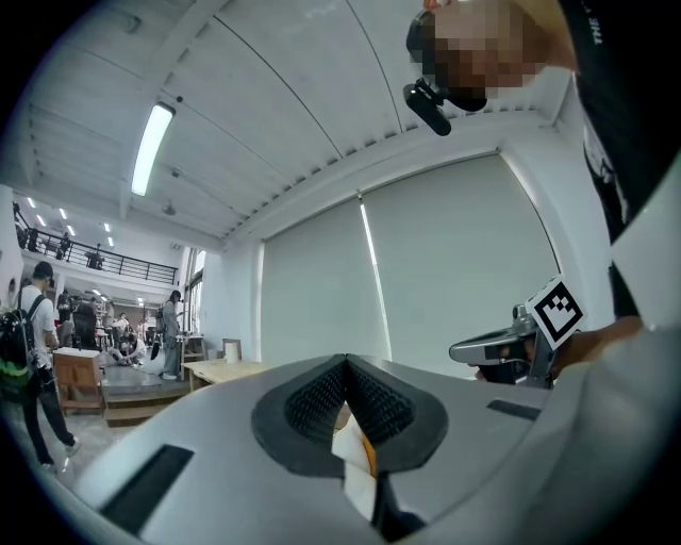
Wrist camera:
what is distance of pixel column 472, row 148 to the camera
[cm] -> Approx. 117.2 centimetres.
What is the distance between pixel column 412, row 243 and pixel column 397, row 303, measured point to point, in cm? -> Approx. 58.3 centimetres.
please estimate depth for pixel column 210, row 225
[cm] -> Approx. 226.3 centimetres.
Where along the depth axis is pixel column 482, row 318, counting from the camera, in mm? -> Approx. 1052 millimetres.
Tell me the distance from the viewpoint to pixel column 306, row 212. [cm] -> Approx. 201.5 centimetres.
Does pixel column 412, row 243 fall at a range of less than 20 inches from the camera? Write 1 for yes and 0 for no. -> 0
